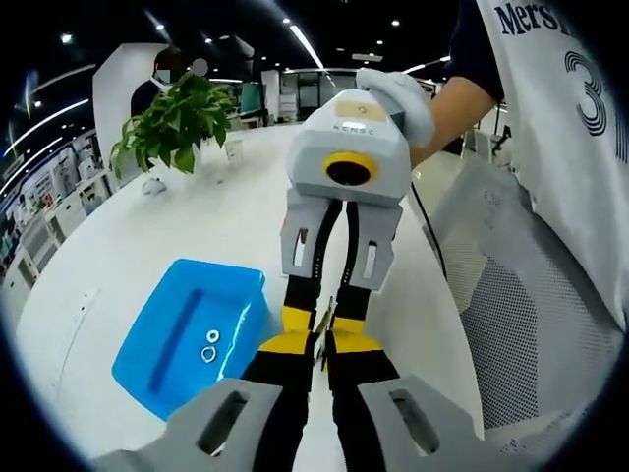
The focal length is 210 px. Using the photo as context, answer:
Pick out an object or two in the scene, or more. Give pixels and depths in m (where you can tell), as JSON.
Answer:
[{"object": "container", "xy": [168, 344], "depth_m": 0.166}, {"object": "potted plant", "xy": [178, 118], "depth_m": 0.327}, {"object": "tweezers", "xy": [323, 329]}]

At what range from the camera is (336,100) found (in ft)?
0.309

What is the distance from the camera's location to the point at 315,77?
4.858 m

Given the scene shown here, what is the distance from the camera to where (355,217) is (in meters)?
0.150

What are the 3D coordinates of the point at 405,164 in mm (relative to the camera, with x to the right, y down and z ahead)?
(45, -38, 97)

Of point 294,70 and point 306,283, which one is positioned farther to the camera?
point 294,70

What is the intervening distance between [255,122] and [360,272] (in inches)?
114.31

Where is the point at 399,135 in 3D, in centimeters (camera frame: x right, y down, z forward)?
(4.0, -5.0, 8.8)

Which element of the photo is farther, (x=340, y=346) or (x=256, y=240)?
(x=256, y=240)

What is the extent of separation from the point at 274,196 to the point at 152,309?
345mm

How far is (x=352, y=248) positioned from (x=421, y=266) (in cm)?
17.7

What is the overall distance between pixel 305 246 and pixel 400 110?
0.355ft

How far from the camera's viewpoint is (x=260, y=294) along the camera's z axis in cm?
19.6

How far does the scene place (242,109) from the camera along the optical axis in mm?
1411

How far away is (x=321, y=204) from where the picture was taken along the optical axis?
0.492 feet

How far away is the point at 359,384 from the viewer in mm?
54

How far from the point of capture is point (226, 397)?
4.3 cm

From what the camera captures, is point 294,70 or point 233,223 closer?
point 233,223
